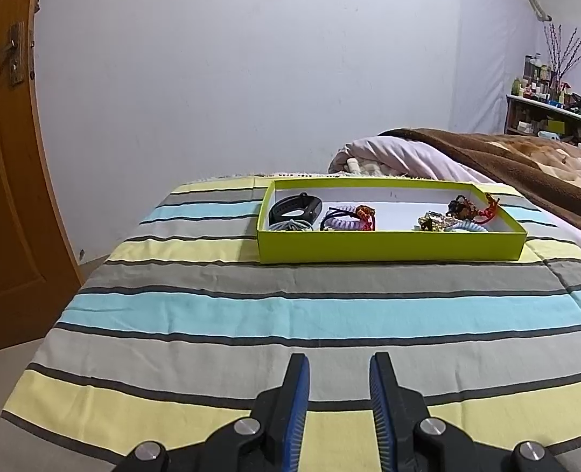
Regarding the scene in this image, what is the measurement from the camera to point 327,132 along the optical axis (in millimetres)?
1481

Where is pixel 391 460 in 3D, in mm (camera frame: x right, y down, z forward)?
(22, 51, 60)

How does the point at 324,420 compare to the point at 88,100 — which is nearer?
the point at 324,420

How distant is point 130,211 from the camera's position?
1.243 meters

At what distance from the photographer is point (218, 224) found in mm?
395

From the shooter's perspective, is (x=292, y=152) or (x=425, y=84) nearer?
(x=292, y=152)

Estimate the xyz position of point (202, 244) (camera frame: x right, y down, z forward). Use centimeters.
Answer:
(-9.6, 0.8, 35.3)

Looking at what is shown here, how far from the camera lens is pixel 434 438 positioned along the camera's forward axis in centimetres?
6.0

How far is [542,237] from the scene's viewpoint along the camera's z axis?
0.327m

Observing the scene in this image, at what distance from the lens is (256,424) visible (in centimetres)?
7.3

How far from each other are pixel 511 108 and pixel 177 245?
2.564 meters

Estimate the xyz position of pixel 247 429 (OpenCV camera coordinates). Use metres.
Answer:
(-0.012, 0.047, 0.071)

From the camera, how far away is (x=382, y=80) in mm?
1468

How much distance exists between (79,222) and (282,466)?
1.401 m

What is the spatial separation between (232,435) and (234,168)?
136.6 centimetres

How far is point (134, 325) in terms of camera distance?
0.243 meters

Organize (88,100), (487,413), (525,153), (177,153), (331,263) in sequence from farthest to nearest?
(177,153)
(88,100)
(525,153)
(331,263)
(487,413)

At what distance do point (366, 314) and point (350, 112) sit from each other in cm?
141.7

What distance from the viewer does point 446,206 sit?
1.368 ft

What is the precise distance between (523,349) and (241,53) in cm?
132.9

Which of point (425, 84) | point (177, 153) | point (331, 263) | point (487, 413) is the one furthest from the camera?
point (425, 84)

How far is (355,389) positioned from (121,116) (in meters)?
1.255

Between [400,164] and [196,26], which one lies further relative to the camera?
[196,26]
